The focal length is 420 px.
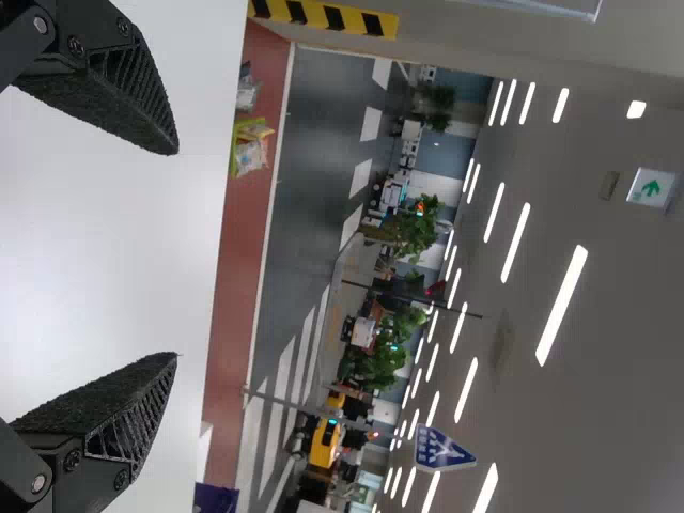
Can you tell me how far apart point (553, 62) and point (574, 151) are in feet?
11.08

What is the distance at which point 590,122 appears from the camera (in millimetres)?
4520

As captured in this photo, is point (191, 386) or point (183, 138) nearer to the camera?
point (183, 138)

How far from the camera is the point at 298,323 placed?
533.0 centimetres

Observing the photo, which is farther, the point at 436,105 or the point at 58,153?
the point at 436,105

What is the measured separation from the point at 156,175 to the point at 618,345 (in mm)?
3420

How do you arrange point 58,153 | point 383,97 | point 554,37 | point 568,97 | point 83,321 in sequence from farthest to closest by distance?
point 383,97 > point 568,97 > point 554,37 > point 83,321 > point 58,153

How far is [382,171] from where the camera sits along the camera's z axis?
34.294ft

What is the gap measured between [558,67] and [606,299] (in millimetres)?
2109

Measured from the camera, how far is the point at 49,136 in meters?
0.32

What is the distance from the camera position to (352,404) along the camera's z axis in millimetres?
10026

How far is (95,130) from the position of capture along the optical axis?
0.36 meters

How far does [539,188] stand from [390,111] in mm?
4319

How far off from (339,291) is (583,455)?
16.063 feet

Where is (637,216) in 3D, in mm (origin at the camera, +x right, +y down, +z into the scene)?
(2223, -271, 3120)

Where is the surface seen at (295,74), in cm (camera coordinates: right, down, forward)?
(-34.5, -134.4, 315.4)

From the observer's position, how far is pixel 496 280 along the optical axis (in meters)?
7.08

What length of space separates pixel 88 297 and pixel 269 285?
344.1 cm

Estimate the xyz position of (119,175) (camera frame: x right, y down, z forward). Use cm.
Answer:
(-21.3, -7.4, 40.0)

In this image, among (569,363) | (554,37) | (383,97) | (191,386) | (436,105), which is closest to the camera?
(191,386)

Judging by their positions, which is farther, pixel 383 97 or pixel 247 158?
pixel 383 97

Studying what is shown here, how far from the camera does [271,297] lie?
3963 millimetres

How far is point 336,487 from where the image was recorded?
361.09 inches
